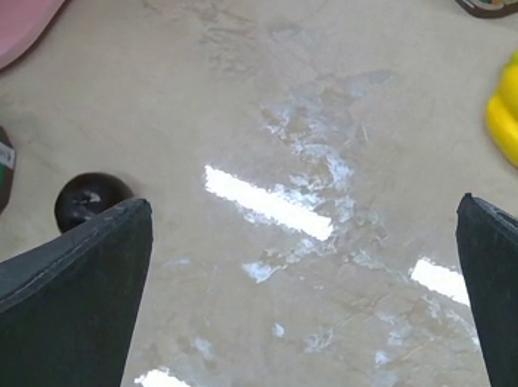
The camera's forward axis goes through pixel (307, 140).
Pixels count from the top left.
Prompt: What are the components, in mm, of the vector that starts at the fingertips and ends at the small dark ball? Use camera axes x right, y down, z forward.
Response: (-168, 23, 295)

